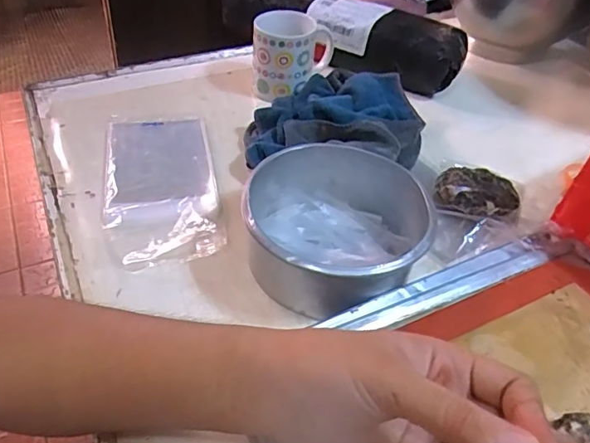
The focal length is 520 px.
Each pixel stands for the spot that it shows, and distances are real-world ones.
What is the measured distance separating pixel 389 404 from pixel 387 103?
1.533 ft

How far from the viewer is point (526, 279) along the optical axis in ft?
1.501

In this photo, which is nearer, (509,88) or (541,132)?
(541,132)

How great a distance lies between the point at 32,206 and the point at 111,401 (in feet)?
5.476

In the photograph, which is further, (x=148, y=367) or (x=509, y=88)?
(x=509, y=88)

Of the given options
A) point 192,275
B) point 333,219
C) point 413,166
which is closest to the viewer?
point 192,275

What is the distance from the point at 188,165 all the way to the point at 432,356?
38.0 cm

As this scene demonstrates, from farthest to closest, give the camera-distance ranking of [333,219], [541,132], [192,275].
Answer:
[541,132], [333,219], [192,275]

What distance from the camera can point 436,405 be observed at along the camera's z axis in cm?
23.1

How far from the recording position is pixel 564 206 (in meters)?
0.504

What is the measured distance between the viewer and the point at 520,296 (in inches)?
17.43

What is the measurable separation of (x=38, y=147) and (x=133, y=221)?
0.206m

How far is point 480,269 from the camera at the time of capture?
1.503 feet

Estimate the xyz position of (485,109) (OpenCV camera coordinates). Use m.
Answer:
(0.264, -0.158, 0.746)

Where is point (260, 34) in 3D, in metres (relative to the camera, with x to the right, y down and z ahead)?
(-0.046, -0.240, 0.652)

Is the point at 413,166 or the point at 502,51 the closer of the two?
the point at 413,166

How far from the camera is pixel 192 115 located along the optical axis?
2.128 ft

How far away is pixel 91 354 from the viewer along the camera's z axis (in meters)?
0.304

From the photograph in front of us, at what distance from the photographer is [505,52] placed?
0.861 meters

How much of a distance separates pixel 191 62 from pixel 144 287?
1.407 ft

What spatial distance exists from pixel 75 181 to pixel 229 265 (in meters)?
0.211

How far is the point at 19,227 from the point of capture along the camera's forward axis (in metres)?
1.657

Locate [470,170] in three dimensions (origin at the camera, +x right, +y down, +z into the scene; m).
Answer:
(0.192, -0.057, 0.590)
